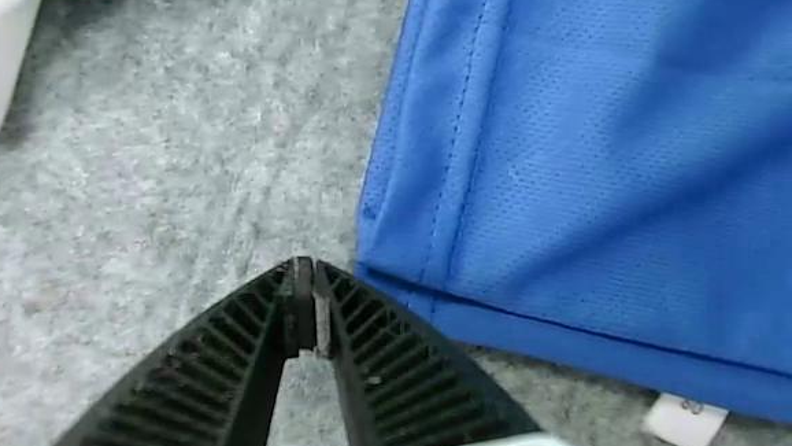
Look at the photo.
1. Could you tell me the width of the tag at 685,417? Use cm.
~1.5 cm
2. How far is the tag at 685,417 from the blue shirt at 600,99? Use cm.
~7.0 cm
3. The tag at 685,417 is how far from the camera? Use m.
~0.134 m
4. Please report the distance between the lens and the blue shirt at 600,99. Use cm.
~12.9 cm
